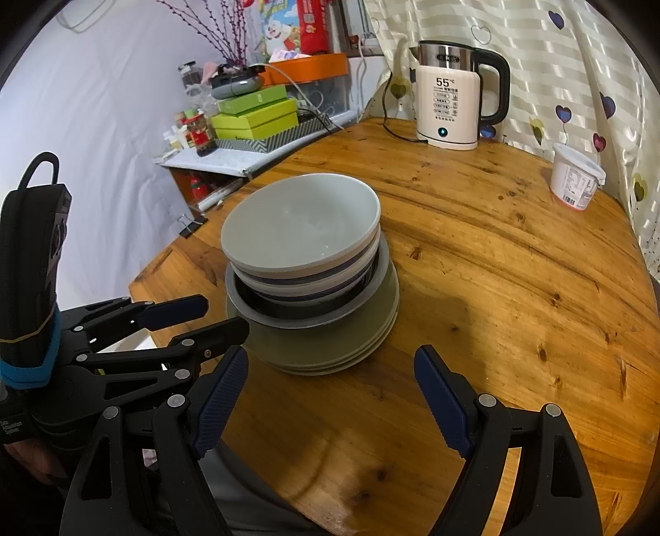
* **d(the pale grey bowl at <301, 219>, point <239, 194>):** 27.9 cm.
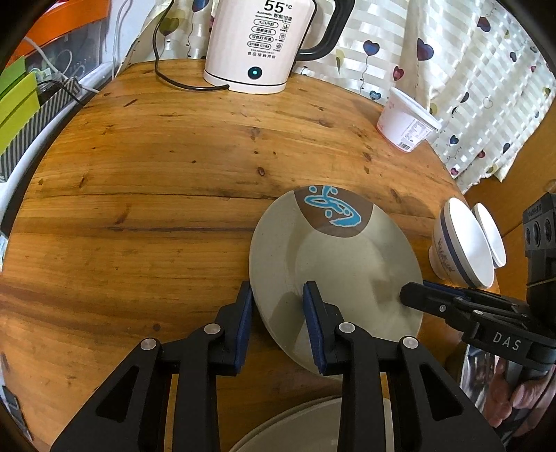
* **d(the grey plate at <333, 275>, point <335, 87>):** 45.8 cm.
